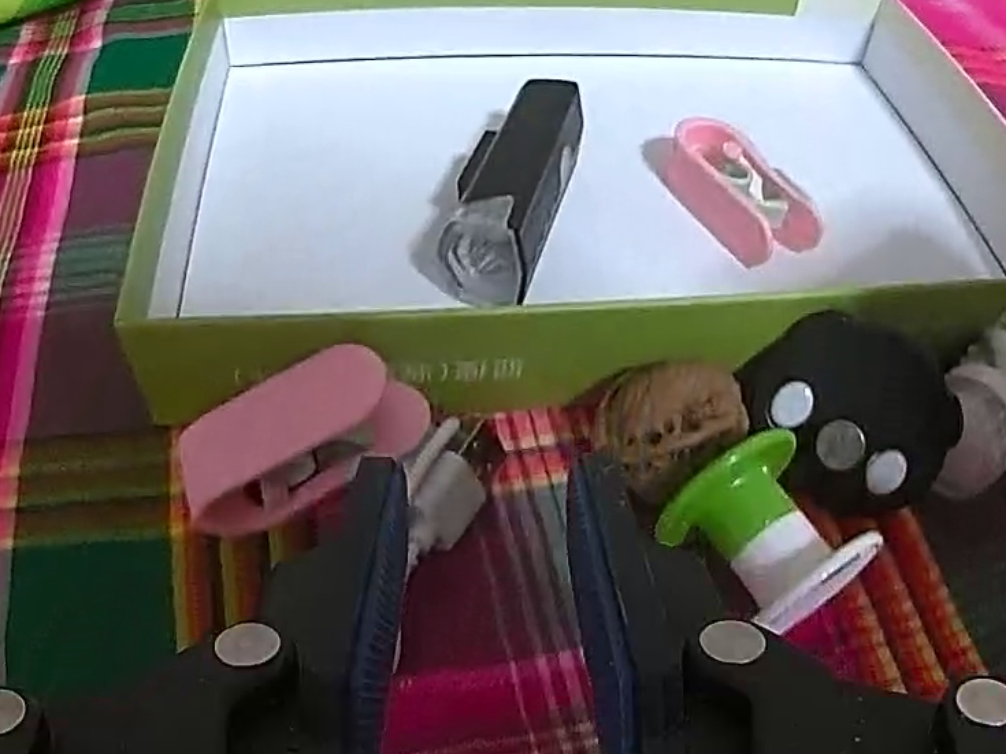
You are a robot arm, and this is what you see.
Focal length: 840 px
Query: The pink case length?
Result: 1.9 inches.
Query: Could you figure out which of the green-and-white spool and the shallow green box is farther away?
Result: That would be the shallow green box.
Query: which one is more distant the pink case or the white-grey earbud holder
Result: It would be the pink case.
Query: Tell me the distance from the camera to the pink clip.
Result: About 5.9 inches from the camera.
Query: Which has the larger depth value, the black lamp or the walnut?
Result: I think the black lamp.
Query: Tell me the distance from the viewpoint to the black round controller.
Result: 6.5 inches, roughly.
